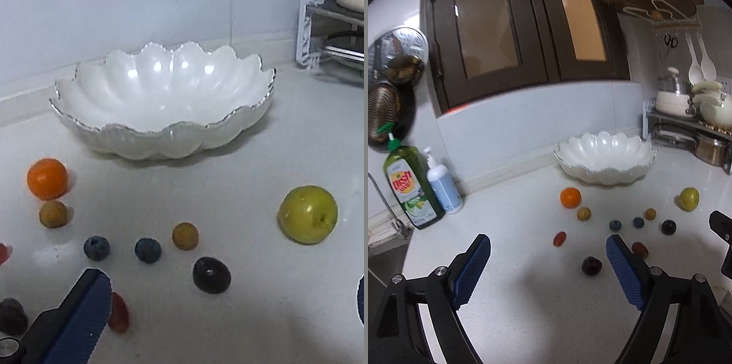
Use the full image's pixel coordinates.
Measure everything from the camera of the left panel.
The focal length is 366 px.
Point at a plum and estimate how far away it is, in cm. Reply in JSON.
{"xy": [212, 274], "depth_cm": 25.6}
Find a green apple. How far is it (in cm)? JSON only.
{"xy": [307, 213], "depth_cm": 28.2}
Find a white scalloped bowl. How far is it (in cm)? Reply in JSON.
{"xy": [165, 136], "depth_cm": 34.0}
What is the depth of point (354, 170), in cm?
39.4
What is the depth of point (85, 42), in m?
0.504
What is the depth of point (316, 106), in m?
0.526
